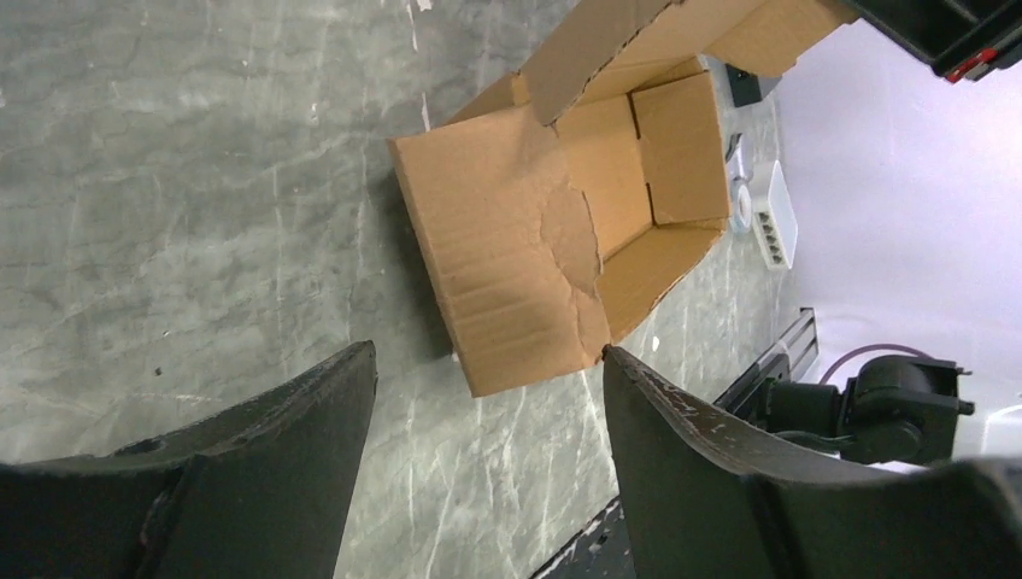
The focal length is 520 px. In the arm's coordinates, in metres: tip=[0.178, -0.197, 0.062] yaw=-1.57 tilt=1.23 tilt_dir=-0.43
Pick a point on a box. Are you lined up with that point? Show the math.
Box: pixel (565, 183)
Spot straight below the gripper: (375, 354)
Error right in the picture ≈ 0.019 m
Error up in the picture ≈ 0.053 m
Picture right, in the arm's axes = (cos(yaw), sin(yaw)) = (cos(-1.57), sin(-1.57)) = (0.001, -1.000)
Picture up, in the arm's axes = (-sin(yaw), cos(yaw)) = (1.000, 0.001)
Move = error right × picture right + error up × picture up = 0.019 × (0.001, -1.000) + 0.053 × (1.000, 0.001) = (0.053, -0.019) m
New position = tip + move = (0.178, -0.197) + (0.053, -0.019) = (0.231, -0.216) m
Length of the move = √(0.053² + (-0.019)²) = 0.056 m
Lined up (within 0.02 m)? 0.056 ≥ 0.02, so no
